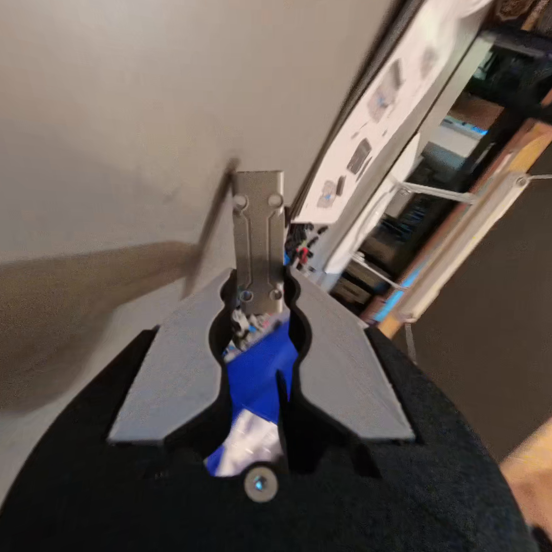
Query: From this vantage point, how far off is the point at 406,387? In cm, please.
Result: 7.3
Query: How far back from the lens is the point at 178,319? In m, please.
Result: 0.096
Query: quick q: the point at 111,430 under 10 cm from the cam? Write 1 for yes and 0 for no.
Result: 1
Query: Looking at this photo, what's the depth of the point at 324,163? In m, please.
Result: 0.203
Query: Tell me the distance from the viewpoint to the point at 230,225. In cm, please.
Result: 15.7
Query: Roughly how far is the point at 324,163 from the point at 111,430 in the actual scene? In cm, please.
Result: 19.2
